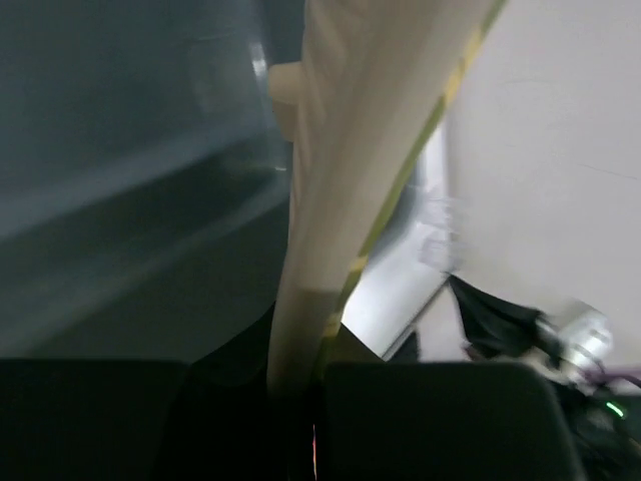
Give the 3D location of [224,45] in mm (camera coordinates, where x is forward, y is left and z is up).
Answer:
(320, 78, 163)

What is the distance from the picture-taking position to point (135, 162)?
29.1 centimetres

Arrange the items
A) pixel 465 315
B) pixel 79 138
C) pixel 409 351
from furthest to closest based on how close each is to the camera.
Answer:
pixel 409 351 → pixel 465 315 → pixel 79 138

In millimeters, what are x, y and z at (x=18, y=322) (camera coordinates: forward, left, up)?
(260, 202, -52)

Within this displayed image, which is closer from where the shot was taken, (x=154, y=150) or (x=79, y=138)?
(x=79, y=138)

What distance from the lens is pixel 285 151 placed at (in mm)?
391

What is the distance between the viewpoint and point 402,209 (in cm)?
62.5

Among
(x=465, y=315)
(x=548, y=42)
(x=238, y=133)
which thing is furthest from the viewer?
(x=548, y=42)

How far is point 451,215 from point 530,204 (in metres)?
0.15

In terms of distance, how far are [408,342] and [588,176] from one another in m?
0.40

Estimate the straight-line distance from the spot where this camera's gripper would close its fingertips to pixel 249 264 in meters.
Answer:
0.18

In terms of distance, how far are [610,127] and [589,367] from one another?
0.38m

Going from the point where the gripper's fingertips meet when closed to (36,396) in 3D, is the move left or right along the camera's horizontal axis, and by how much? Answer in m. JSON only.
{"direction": "left", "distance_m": 0.017}

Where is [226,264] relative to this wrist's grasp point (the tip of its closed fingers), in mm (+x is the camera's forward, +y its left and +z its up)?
(175, 71, 0)

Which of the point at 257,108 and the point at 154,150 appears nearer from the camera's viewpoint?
the point at 154,150

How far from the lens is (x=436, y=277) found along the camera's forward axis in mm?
783

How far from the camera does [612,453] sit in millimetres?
336

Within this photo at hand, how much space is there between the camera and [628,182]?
1.836 ft

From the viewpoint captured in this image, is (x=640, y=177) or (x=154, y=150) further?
(x=640, y=177)

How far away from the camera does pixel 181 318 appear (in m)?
0.28

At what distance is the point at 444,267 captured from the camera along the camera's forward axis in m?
0.80

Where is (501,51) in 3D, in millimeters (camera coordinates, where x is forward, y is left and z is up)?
(584, -271, 289)

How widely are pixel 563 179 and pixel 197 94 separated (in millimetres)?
568

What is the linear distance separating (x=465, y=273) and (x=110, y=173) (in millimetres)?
729

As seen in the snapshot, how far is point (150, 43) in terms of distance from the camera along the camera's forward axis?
275mm

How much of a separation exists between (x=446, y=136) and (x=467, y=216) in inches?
6.58

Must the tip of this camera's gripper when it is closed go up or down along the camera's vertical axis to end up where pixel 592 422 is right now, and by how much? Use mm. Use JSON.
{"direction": "down", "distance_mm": 140}
